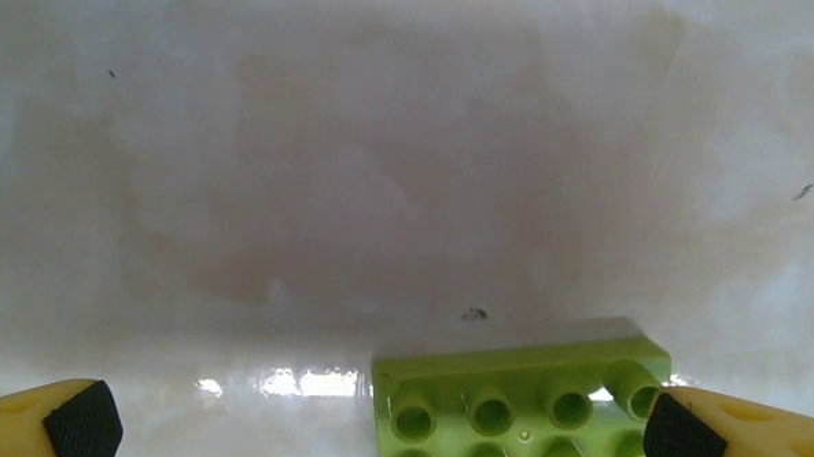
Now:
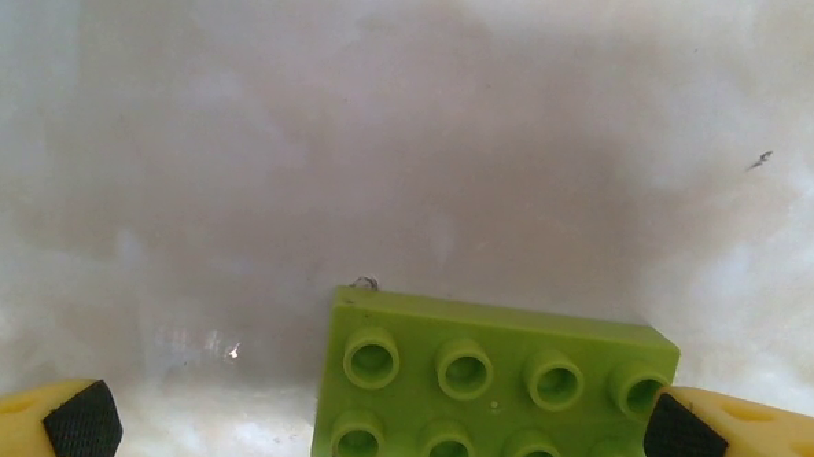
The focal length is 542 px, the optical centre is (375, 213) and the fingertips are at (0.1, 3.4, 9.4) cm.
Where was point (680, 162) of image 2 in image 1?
[736, 199]
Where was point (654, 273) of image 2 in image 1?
[719, 295]
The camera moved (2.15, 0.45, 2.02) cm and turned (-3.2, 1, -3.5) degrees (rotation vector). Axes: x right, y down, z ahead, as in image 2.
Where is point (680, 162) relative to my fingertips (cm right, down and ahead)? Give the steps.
Match in image 1: (736, 199)
Lens distortion: too large to triangulate
Depth by eye ≈ 9.9 cm
Right of the camera = (x - centre x) × depth / focal length = (680 - 375) × 9.9 / 542 = 5.6 cm
Down from the camera = (y - centre y) × depth / focal length = (162 - 213) × 9.9 / 542 = -0.9 cm
Offset = (right, down, depth) - fingertips = (5.6, -0.9, 9.9) - (0.1, 3.4, 9.4) = (5.5, -4.3, 0.5) cm
Would closing now pinch that exact spot? no
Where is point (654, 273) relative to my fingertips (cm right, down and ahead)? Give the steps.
Match in image 1: (719, 295)
Lens distortion: too large to triangulate
Depth by eye ≈ 10.3 cm
Right of the camera = (x - centre x) × depth / focal length = (654 - 375) × 10.3 / 542 = 5.3 cm
Down from the camera = (y - centre y) × depth / focal length = (273 - 213) × 10.3 / 542 = 1.1 cm
Offset = (right, down, depth) - fingertips = (5.3, 1.1, 10.3) - (0.1, 3.4, 9.4) = (5.2, -2.3, 0.9) cm
Would closing now pinch that exact spot? no
